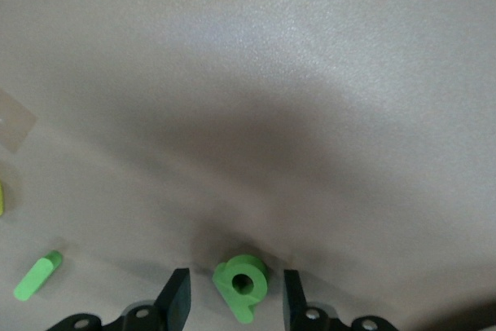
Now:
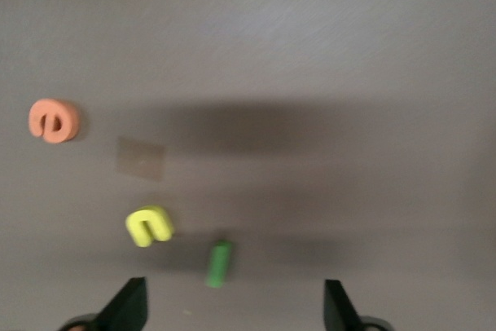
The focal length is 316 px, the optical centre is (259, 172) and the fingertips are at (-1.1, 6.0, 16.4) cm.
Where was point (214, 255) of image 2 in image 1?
[36, 267]
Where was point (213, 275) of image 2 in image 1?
[26, 287]
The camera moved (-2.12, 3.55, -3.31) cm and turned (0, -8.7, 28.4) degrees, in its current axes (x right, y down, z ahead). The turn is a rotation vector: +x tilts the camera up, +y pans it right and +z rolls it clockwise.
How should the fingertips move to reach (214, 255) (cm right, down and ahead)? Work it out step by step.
In image 1: (36, 267)
Lens distortion: small
With the camera's turn undone = (36, 267) rotated by (0, 8.7, -28.4) degrees = (164, 336)
Shift in y = 336 - 255 = 81 px
Pixels from centre = 336 - 172 = 164 px
Depth = (focal length × move down - pixels from centre × move ahead) / shift = (316 × 3.55 - 164 × (-3.31)) / 81 = (1121.8 - (-542.84)) / 81 = 1664.64 / 81 = 20.6 cm
Right of the camera = (x - centre x) × depth / focal length = (214 - 259) × 20.6 / 316 = -2.9 cm
Down from the camera = (y - centre y) × depth / focal length = (255 - 172) × 20.6 / 316 = 5.4 cm
Offset = (right, down, depth) - fingertips = (-2.9, 5.4, 20.6) - (-1.1, 6.0, 16.4) = (-1.8, -0.6, 4.2) cm
Is that point where the fingertips would close? no
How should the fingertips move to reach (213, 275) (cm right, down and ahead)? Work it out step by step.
In image 1: (26, 287)
Lens distortion: small
With the camera's turn undone = (26, 287) rotated by (0, 8.7, -28.4) degrees = (165, 357)
Shift in y = 357 - 275 = 82 px
Pixels from centre = 357 - 172 = 185 px
Depth = (focal length × move down - pixels from centre × move ahead) / shift = (316 × 3.55 - 185 × (-3.31)) / 82 = (1121.8 - (-612.35)) / 82 = 1734.15 / 82 = 21.1 cm
Right of the camera = (x - centre x) × depth / focal length = (213 - 259) × 21.1 / 316 = -3.1 cm
Down from the camera = (y - centre y) × depth / focal length = (275 - 172) × 21.1 / 316 = 6.9 cm
Offset = (right, down, depth) - fingertips = (-3.1, 6.9, 21.1) - (-1.1, 6.0, 16.4) = (-2.0, 0.9, 4.7) cm
Is that point where the fingertips would close? no
